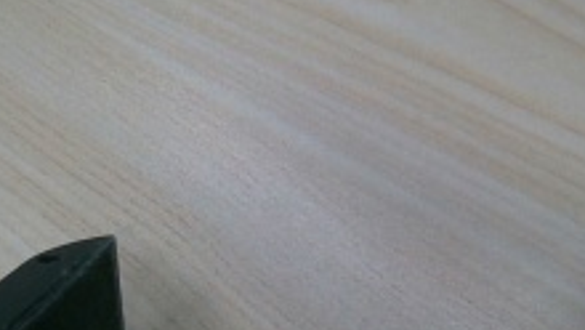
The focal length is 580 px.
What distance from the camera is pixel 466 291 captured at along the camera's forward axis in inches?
4.00

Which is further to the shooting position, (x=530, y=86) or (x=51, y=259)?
(x=530, y=86)

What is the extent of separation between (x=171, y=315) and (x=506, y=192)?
0.223 feet

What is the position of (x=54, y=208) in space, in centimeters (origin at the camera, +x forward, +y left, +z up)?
(11.6, 4.6, -0.9)

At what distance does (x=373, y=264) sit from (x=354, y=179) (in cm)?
1.9

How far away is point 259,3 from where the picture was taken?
0.472 feet

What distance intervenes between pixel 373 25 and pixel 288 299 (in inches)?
2.75

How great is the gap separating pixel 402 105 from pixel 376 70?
0.036 feet

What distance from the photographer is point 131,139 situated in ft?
0.407

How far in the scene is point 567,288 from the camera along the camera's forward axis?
0.330 ft

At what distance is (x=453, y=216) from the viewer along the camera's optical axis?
11.0 cm

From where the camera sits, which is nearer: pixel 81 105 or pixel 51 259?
pixel 51 259

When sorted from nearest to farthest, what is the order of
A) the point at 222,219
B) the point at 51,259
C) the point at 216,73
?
the point at 51,259
the point at 222,219
the point at 216,73

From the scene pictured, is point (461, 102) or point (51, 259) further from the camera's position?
point (461, 102)

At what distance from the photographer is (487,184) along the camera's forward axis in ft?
0.372

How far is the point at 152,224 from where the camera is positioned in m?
0.113

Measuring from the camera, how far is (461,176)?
0.376 feet

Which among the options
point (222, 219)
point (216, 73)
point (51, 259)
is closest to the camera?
point (51, 259)

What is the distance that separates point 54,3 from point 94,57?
2.2 cm

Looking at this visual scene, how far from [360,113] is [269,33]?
31 mm

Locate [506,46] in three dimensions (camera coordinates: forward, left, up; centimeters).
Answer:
(13.3, -4.9, 2.7)

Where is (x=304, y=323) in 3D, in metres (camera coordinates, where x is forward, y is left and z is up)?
(0.100, -0.002, -0.028)

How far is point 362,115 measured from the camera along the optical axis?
12.4 cm
